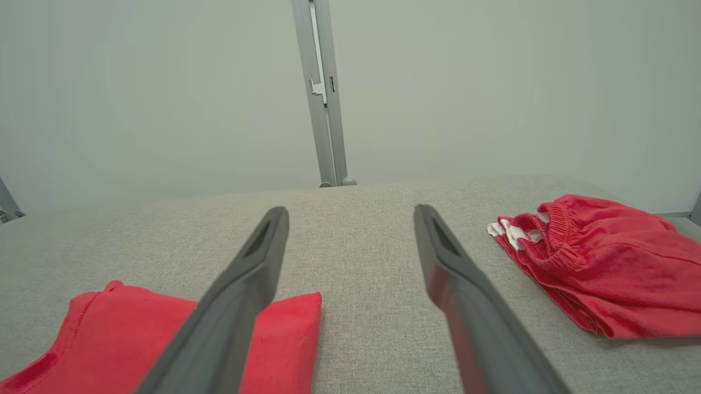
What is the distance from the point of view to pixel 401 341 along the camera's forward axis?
0.246 m

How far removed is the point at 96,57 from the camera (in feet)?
2.294

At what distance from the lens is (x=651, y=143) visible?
765 millimetres

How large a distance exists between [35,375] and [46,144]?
0.894m

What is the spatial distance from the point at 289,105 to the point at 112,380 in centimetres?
65.2

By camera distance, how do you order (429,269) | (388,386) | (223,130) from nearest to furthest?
(429,269) < (388,386) < (223,130)

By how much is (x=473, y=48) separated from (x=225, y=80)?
569mm

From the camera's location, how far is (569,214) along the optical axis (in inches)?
12.00

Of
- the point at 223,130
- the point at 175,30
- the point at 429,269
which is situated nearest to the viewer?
the point at 429,269

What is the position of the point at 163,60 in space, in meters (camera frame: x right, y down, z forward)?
(-0.434, -0.318, 0.703)

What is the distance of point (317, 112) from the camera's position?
0.765m

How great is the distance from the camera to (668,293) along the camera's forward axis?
234mm

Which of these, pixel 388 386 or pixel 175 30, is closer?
pixel 388 386

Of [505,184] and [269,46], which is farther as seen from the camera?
[269,46]

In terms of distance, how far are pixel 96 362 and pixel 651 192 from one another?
1.157 m

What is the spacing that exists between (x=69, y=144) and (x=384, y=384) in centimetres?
101.8

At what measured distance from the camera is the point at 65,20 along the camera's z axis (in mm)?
659

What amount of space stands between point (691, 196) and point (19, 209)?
194.7 cm

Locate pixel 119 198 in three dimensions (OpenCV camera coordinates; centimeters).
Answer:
(-67.4, 0.4, 88.5)

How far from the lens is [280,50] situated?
696 millimetres

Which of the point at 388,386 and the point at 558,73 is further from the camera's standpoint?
the point at 558,73

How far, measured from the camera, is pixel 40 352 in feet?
0.852

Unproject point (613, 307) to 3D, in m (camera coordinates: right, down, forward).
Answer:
(0.192, 0.081, 0.232)
